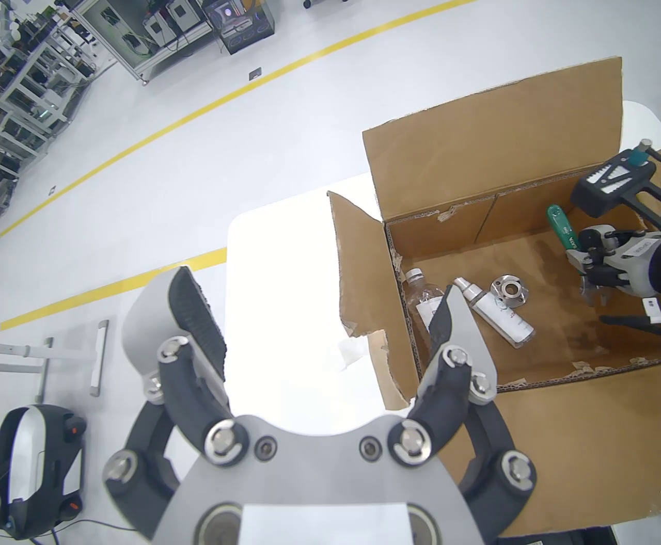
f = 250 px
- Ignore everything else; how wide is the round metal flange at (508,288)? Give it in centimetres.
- About 5.7 cm across.
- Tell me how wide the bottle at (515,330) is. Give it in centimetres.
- I'd estimate 4.0 cm.
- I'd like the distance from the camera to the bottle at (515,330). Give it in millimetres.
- Approximately 366 mm.
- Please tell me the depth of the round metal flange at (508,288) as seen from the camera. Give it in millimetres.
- I'd estimate 411 mm.
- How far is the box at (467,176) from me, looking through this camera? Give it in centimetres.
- Around 31.5 cm.
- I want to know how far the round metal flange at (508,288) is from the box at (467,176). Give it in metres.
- roughly 0.221 m
